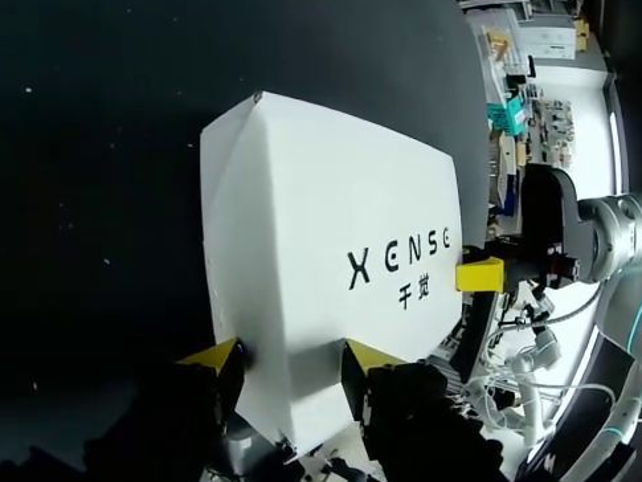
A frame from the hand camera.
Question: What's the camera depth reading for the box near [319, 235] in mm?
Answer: 103 mm

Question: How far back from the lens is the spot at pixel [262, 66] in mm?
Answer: 118 mm

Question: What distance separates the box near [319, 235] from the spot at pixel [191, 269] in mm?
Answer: 57 mm

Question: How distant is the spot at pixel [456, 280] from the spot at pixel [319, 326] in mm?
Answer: 174 mm

